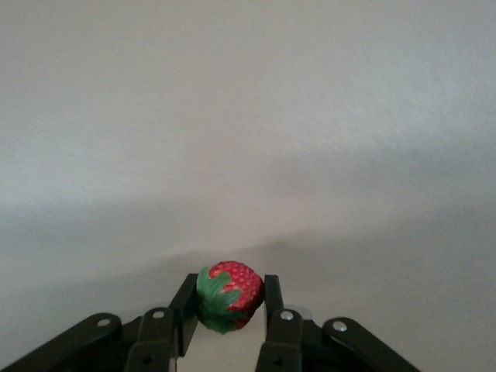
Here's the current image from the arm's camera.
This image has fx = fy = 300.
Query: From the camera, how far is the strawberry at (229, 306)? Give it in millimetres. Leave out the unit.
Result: 128
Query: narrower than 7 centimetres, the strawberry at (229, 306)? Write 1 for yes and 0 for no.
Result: 1
